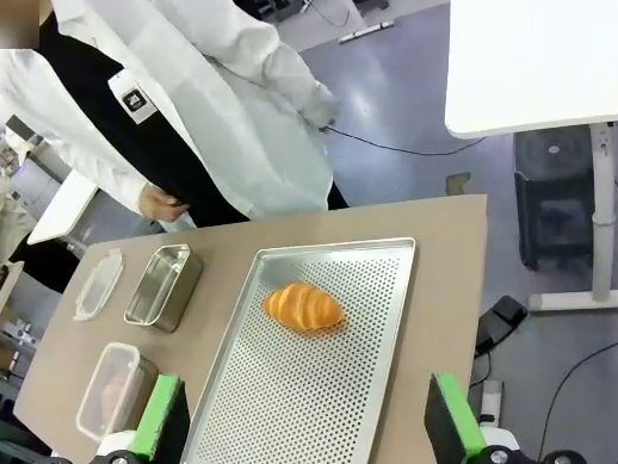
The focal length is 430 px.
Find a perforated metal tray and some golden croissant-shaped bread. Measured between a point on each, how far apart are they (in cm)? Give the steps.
Perforated metal tray: pixel (289, 407), depth ≈ 58.0 cm
Golden croissant-shaped bread: pixel (300, 305), depth ≈ 61.5 cm
Difference in the image plane ≈ 14.1 cm
Depth difference = 61.5 - 58.0 = 3.5 cm
Total distance = √(difference in the image plane² + depth difference²) = √(14.1² + 3.5²) = 14.5 cm
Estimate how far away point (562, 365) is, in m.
1.16
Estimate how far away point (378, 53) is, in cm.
283.1
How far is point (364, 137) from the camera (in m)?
2.35
